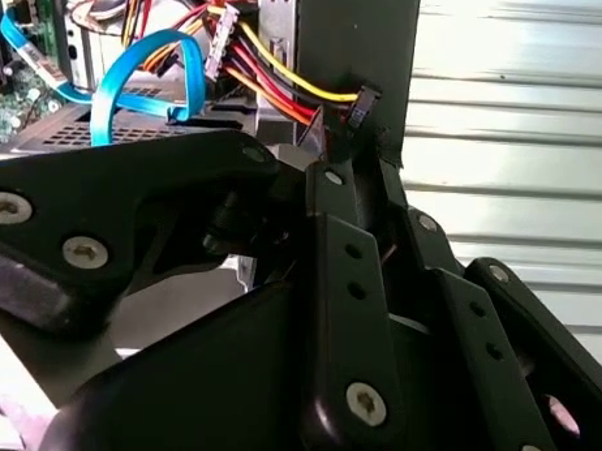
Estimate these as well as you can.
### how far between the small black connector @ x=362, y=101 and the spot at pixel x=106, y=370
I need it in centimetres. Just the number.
11.6

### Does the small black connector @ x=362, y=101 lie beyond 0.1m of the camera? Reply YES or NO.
YES

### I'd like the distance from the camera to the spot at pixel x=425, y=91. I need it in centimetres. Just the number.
33.3

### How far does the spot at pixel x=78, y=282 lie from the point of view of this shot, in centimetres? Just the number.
6.7

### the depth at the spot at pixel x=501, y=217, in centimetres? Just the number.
37.6

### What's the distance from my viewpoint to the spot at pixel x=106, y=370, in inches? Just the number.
2.6

